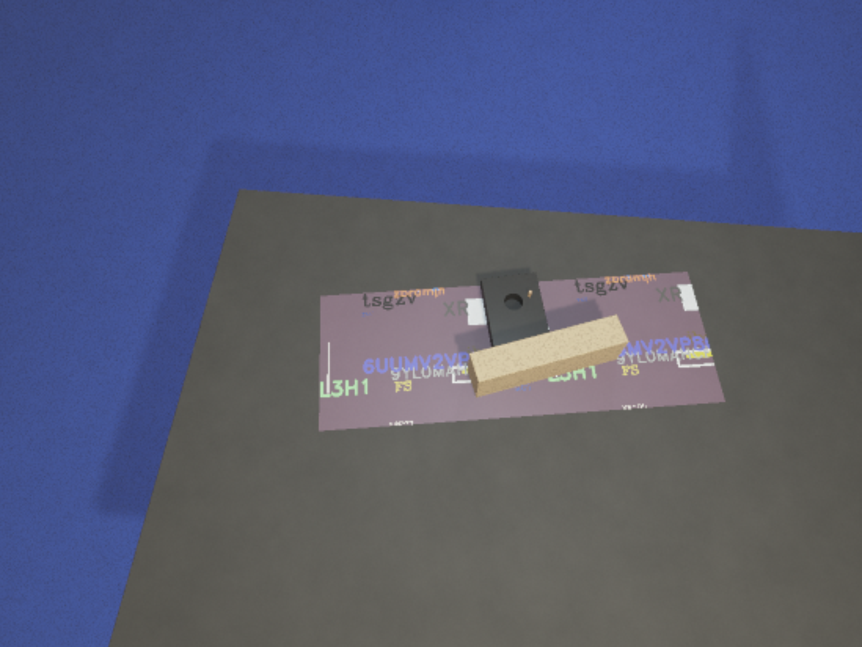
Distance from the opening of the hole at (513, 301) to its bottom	1.9 cm
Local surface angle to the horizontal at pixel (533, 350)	0 deg
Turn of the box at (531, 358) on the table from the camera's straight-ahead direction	76 deg
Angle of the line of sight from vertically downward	25 deg
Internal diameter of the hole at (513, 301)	2.7 cm
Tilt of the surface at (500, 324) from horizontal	1 deg
